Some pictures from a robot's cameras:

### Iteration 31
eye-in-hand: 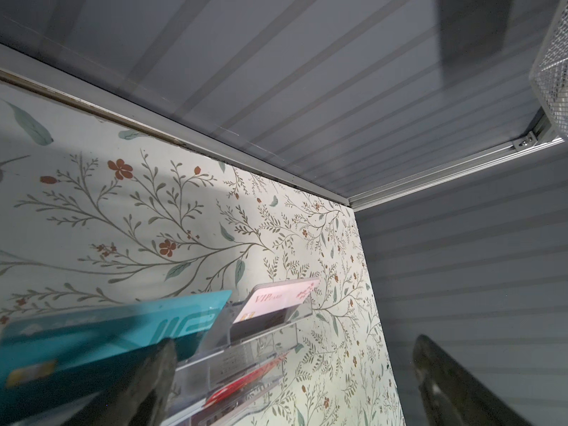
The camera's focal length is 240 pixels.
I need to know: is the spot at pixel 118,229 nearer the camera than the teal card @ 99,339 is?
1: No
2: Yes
1
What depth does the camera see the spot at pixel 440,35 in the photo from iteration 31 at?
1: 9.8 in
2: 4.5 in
1

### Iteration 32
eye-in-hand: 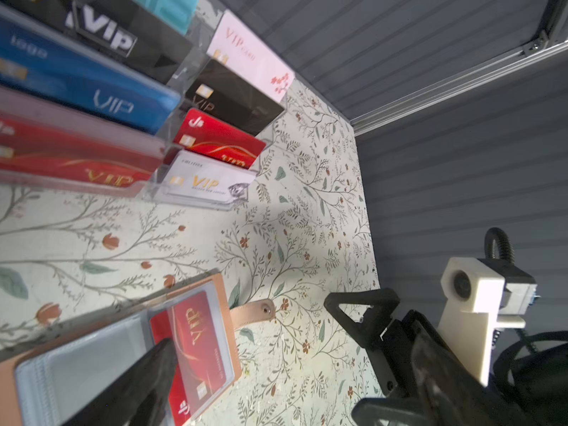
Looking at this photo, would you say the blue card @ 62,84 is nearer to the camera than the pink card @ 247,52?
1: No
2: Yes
2
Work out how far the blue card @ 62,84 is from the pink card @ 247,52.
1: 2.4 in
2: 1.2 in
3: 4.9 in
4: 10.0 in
3
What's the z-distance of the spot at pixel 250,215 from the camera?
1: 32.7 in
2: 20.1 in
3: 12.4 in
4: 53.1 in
3
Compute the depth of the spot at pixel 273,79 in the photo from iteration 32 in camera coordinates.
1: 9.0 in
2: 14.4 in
1
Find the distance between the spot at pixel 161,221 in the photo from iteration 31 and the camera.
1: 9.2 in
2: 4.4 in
1
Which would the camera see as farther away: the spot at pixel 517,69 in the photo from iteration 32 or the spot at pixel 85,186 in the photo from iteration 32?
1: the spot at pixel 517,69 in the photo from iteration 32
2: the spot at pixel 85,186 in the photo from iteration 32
1
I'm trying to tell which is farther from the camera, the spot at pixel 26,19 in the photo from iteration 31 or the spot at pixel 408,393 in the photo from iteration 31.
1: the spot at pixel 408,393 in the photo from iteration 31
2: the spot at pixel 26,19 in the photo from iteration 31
1
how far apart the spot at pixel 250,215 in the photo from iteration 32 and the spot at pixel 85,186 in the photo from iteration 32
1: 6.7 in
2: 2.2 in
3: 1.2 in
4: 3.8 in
1
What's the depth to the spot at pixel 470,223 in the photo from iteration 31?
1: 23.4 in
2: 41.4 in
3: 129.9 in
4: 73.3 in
1
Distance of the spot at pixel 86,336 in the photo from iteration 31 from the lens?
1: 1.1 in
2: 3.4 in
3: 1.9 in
2
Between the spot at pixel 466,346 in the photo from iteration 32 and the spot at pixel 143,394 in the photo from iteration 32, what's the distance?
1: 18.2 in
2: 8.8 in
2
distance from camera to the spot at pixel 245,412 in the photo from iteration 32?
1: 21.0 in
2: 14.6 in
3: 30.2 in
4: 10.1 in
4
